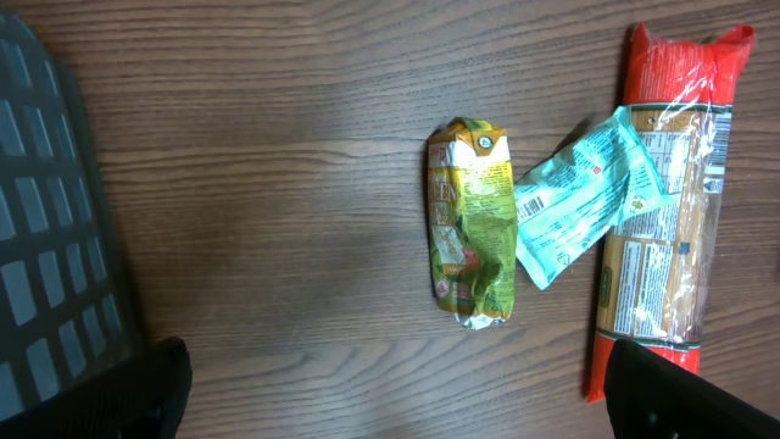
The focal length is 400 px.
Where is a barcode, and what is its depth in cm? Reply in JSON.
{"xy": [722, 117], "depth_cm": 28.6}
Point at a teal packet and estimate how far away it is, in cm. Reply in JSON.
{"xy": [594, 187], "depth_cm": 29.1}
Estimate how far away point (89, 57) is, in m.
0.26
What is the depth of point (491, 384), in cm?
33.9
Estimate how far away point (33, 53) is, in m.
0.21
